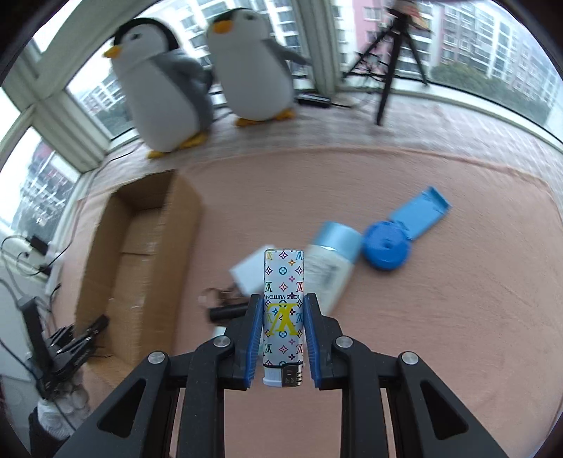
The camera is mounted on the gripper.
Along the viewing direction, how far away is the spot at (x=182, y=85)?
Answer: 265 mm
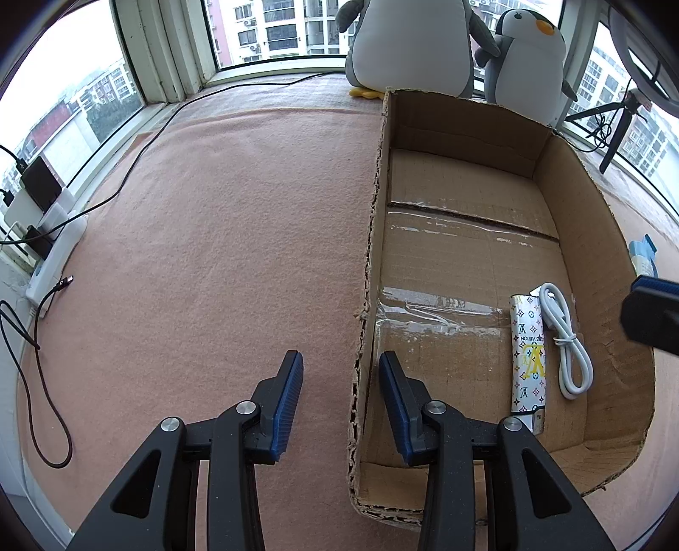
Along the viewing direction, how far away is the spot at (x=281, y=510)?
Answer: 98 mm
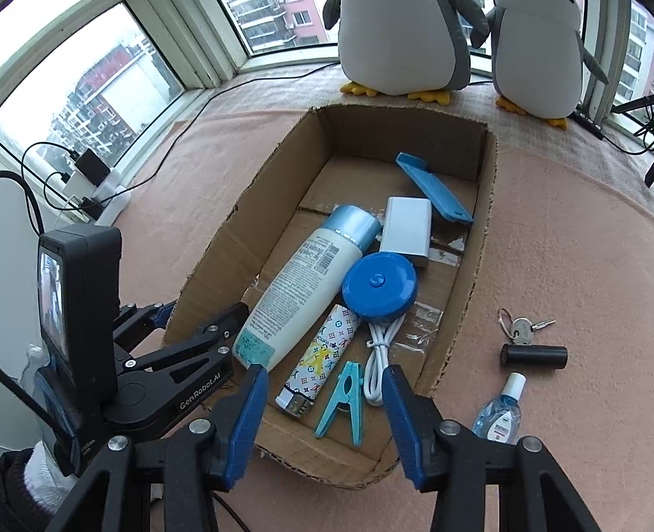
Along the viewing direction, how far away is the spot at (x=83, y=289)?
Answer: 84 mm
